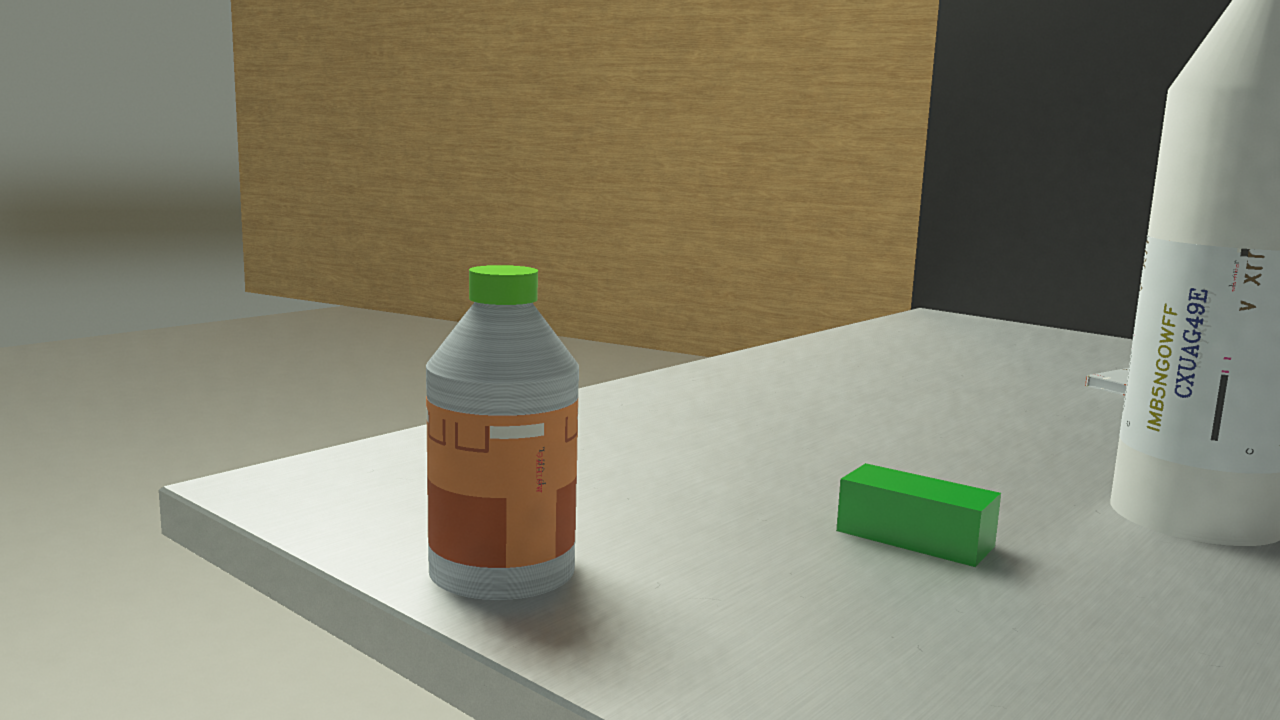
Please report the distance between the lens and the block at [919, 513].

0.519 meters

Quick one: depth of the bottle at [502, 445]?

0.440 meters

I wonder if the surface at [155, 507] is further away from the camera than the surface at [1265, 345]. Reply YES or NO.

YES

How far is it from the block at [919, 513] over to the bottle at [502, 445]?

0.217 meters

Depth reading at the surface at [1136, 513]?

0.573 meters

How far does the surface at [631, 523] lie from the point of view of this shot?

0.548 meters

